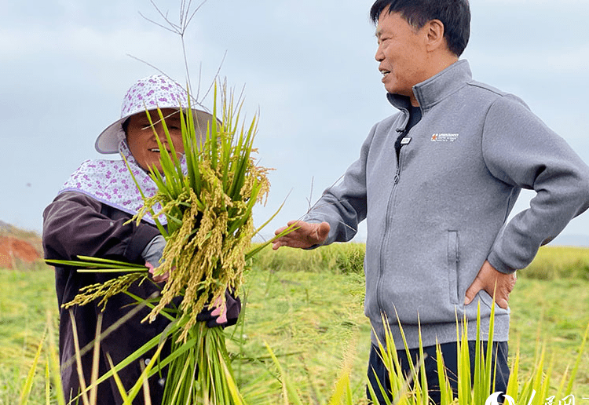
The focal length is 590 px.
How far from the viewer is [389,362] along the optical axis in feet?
4.80

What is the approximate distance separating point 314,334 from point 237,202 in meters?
1.11

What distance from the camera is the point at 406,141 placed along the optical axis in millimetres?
2018

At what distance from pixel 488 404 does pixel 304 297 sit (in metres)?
1.85

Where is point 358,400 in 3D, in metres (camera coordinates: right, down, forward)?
(0.31, 0.97, 2.89)

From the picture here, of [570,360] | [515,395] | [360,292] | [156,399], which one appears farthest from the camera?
[570,360]

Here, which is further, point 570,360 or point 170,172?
point 570,360

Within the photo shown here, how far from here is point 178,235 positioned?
144 centimetres

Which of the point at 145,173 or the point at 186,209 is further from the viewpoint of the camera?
the point at 145,173

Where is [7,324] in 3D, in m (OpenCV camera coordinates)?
(-3.01, 1.28, 6.23)

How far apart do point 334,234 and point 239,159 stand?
2.56 ft

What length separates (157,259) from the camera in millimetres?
1582

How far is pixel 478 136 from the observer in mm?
1869

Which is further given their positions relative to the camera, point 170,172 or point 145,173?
point 145,173

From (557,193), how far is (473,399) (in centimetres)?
67

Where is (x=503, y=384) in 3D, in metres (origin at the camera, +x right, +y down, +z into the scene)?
(0.64, 0.56, 1.81)

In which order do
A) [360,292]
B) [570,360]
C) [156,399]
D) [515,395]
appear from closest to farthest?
[515,395] → [156,399] → [360,292] → [570,360]

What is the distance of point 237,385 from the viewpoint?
5.44 feet

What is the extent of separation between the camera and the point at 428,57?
2.01 metres

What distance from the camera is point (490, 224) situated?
1.86 meters

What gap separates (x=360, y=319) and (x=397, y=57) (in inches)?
38.8

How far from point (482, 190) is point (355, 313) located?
72cm

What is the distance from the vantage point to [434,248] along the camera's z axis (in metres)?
1.85
